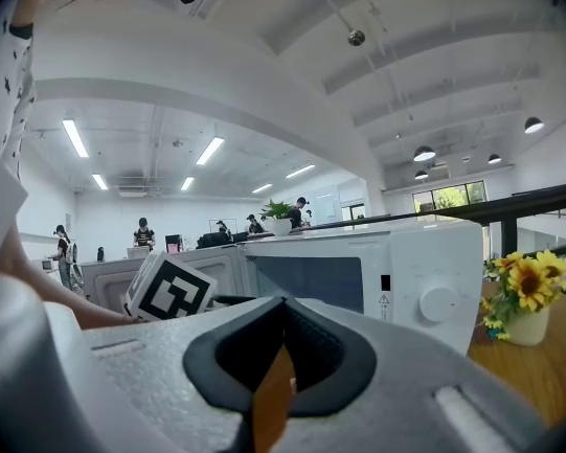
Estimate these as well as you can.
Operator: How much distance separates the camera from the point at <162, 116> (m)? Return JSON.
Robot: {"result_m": 2.16}
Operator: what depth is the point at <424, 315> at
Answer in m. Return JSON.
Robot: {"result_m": 0.12}
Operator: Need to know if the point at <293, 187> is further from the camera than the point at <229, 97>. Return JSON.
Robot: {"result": true}
